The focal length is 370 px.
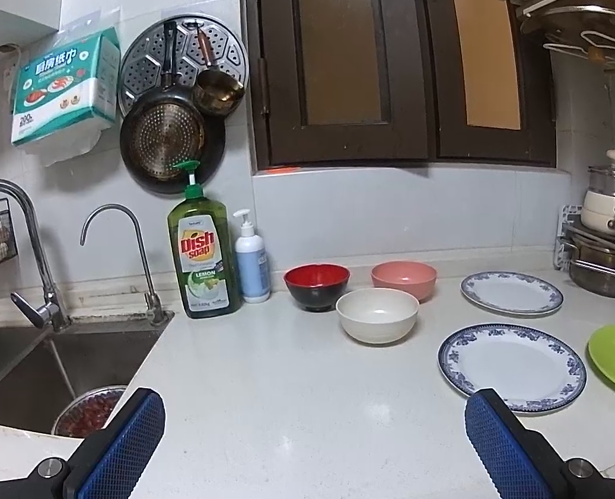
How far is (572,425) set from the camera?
0.948ft

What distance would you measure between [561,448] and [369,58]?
75.0cm

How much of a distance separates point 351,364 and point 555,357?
297mm

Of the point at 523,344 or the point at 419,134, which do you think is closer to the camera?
the point at 523,344

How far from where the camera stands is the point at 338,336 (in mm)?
553

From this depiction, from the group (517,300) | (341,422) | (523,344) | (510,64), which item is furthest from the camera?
(510,64)

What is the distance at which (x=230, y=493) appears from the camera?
0.271m

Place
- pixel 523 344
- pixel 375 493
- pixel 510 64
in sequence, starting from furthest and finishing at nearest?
pixel 510 64, pixel 523 344, pixel 375 493

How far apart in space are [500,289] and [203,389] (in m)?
0.585

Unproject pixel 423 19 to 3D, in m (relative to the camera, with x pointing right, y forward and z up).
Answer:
(0.252, 0.667, 0.521)

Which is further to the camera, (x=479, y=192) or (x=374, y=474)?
(x=479, y=192)

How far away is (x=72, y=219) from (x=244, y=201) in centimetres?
41.1

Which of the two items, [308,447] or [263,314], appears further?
[263,314]

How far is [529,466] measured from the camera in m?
0.062

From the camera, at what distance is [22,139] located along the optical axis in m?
0.532

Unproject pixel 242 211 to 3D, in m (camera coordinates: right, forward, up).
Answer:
(-0.120, 0.661, 0.071)

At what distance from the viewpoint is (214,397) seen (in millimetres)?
419

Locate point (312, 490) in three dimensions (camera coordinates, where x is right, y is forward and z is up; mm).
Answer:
(3, 272, -214)

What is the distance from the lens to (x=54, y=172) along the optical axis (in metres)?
0.673

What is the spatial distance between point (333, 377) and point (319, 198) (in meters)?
0.378

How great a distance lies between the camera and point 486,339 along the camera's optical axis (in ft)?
1.572

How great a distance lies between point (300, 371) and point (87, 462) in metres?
0.420

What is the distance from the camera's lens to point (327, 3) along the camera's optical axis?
657 mm
